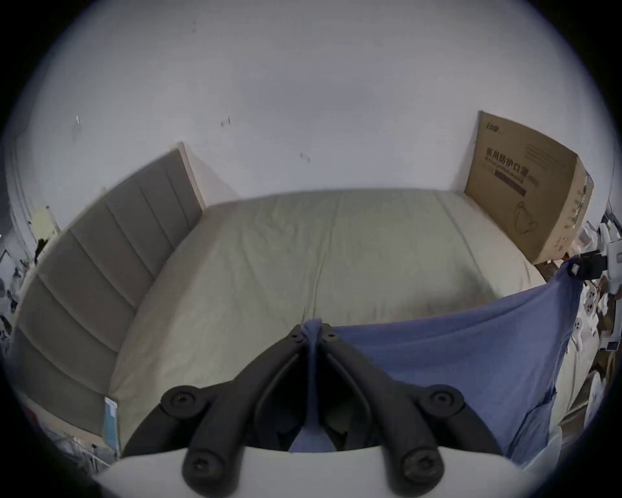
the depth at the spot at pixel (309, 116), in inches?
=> about 25.1 inches
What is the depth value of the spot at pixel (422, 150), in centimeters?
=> about 70.0 centimeters
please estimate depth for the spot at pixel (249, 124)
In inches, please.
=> about 25.7 inches
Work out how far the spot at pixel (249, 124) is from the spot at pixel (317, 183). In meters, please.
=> about 0.418 meters
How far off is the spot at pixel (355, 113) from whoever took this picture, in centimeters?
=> about 62.1 centimeters
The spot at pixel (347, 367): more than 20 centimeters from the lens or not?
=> no
